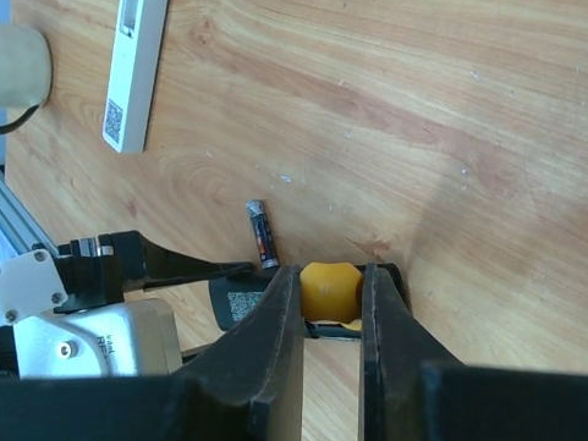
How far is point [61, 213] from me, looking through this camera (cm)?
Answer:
57.9
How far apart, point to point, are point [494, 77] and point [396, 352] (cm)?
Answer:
16.1
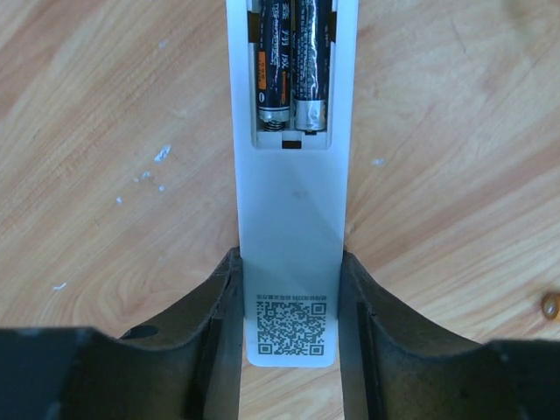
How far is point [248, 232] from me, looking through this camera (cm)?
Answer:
12.7
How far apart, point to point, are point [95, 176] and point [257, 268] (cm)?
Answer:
7.2
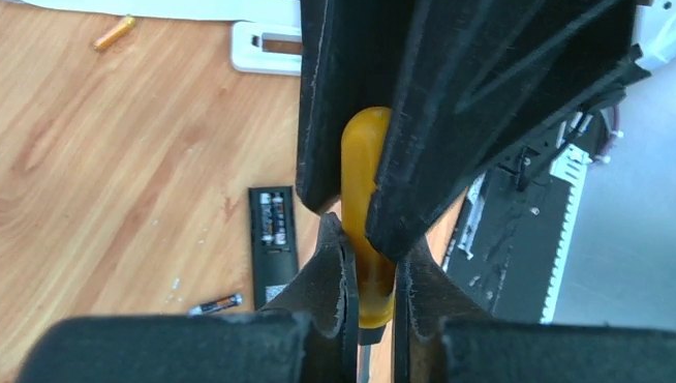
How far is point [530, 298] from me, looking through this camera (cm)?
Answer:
43.9
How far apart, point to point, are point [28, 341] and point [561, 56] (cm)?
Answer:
40.2
